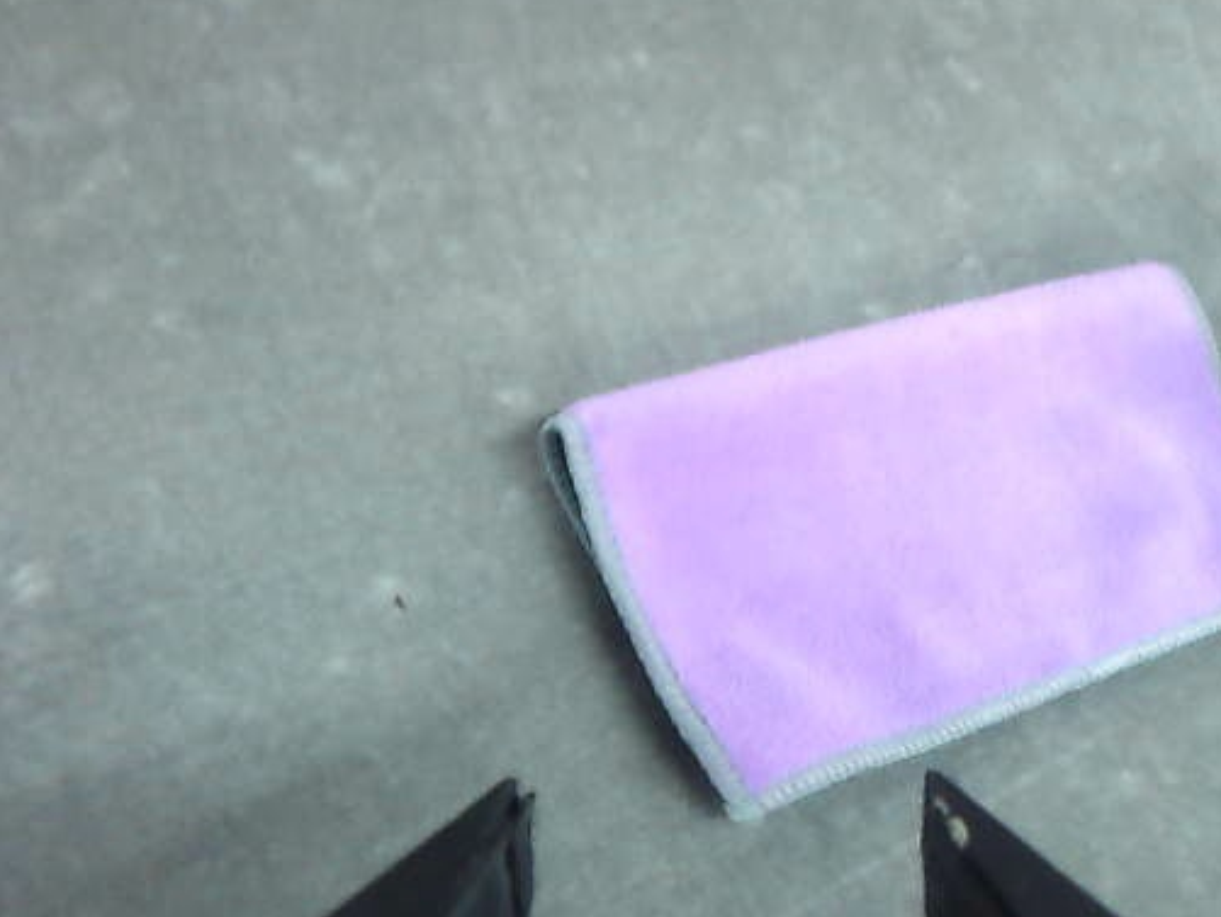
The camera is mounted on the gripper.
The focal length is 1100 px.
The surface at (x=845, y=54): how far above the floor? 0 millimetres
